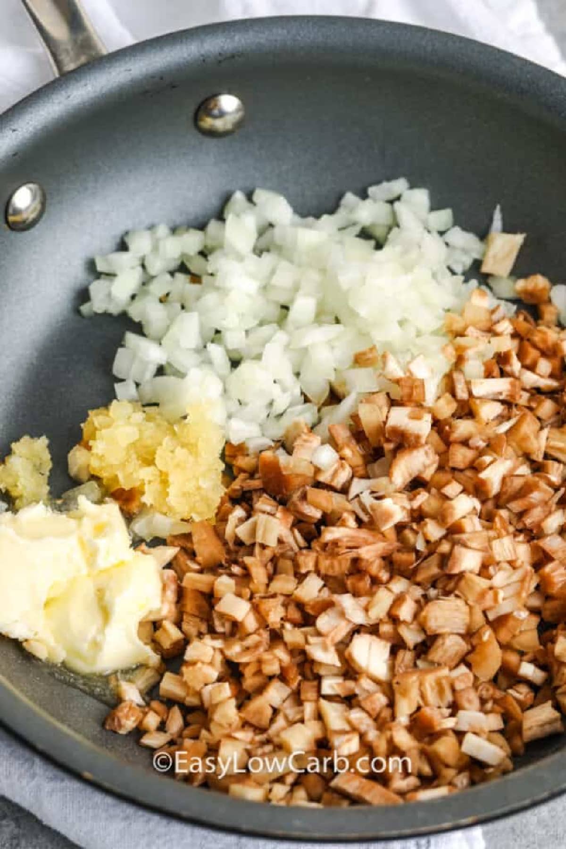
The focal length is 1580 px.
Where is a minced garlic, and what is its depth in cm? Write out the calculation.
Position in the image: (159, 457)
Opposite edges: (84, 424), (221, 486)
Size in the image = sqrt((221 - 84)^2 + (486 - 424)^2) = 150 px
Physical size: about 4.2 cm
Distance from the camera = focal length * physical size / size in the image = 1580 * 4.2 / 150 = 44.2 cm
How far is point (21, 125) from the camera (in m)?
0.455
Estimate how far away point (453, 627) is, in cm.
40.9
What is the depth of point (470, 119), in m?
0.484
